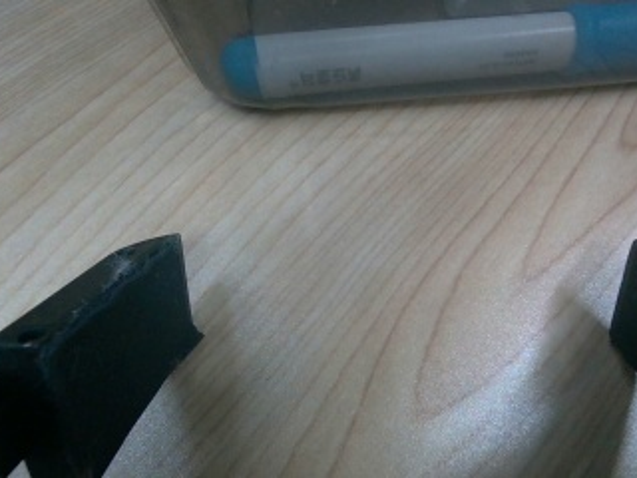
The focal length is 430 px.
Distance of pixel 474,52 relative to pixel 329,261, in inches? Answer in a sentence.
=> Measured in 3D, the distance from pixel 329,261 to pixel 474,52 is 2.6 in.
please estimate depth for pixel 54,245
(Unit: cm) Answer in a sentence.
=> Pixel 54,245 sits 11.3 cm from the camera.
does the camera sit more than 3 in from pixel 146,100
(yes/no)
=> Yes
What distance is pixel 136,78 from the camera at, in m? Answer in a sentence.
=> From the lens, pixel 136,78 is about 0.134 m away.
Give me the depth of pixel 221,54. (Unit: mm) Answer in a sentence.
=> The distance from the camera to pixel 221,54 is 110 mm.
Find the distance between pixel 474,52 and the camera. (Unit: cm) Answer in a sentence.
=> From the lens, pixel 474,52 is about 10.7 cm away.
